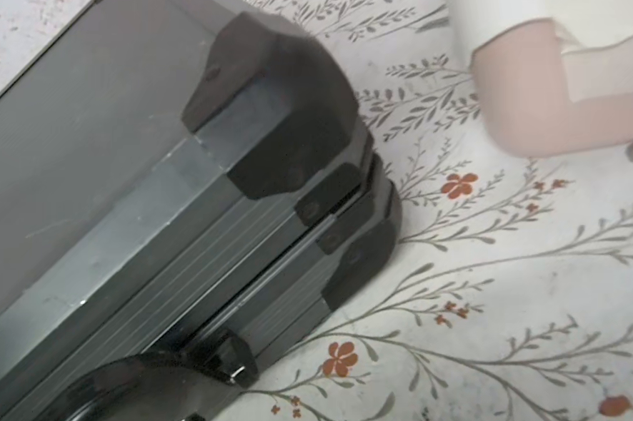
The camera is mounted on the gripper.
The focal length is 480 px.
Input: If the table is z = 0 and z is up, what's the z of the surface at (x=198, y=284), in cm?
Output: Its height is 7.4 cm.
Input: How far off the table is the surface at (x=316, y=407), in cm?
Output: Its height is 0.0 cm.
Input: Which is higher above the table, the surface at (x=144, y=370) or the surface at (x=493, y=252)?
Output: The surface at (x=144, y=370) is higher.
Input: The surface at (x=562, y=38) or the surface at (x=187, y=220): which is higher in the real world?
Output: It's the surface at (x=187, y=220).
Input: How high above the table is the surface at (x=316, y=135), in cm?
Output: Its height is 8.4 cm.
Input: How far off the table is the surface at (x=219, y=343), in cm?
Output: It's 4.9 cm up.
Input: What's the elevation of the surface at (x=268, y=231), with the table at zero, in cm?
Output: It's 7.0 cm up.
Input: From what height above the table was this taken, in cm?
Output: It's 17.8 cm up.
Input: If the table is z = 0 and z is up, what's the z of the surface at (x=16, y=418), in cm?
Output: Its height is 8.3 cm.
